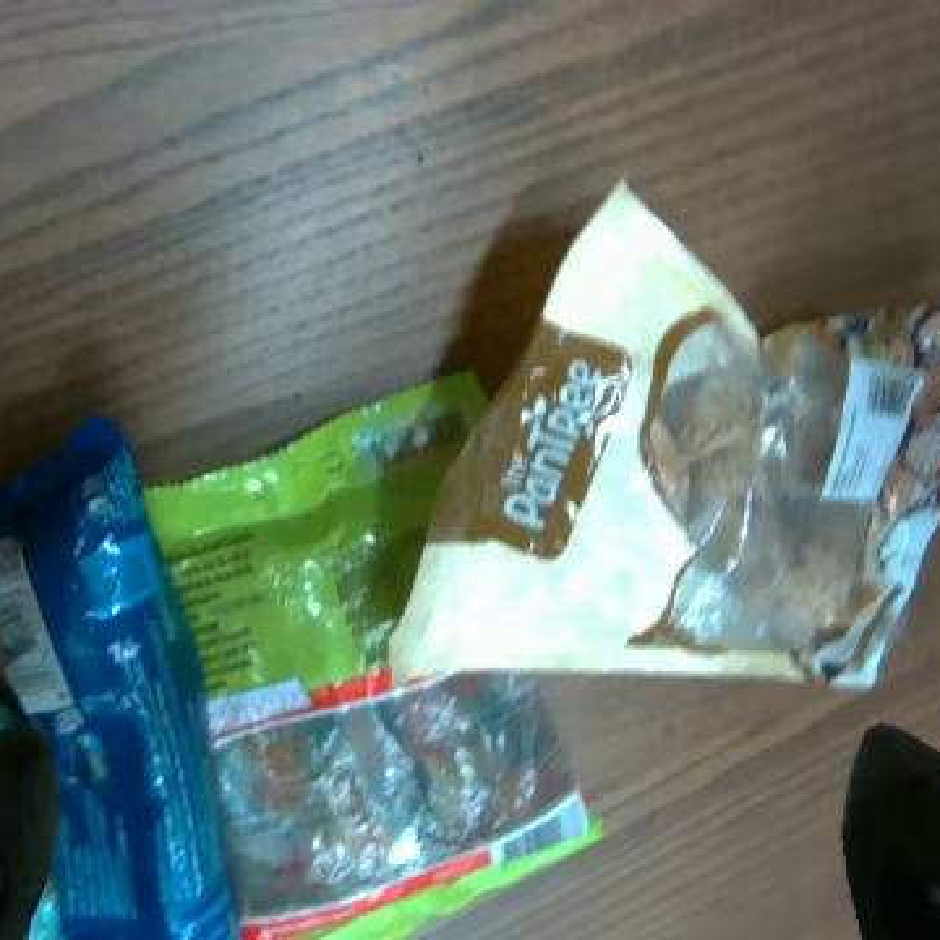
In the photo, the blue packet is found to the left of the gripper.
To bring the tool in line with the barcode label at (881, 395), nudge it right.
The approach-axis offset between the TCP and the blue packet is 12.2 centimetres.
The remaining forward travel before the fingers are even with the barcode label at (881, 395) is 20.7 centimetres.
Along the gripper's pointing direction, the snack bag at (701, 484) lies ahead of the fingertips by 17.6 centimetres.
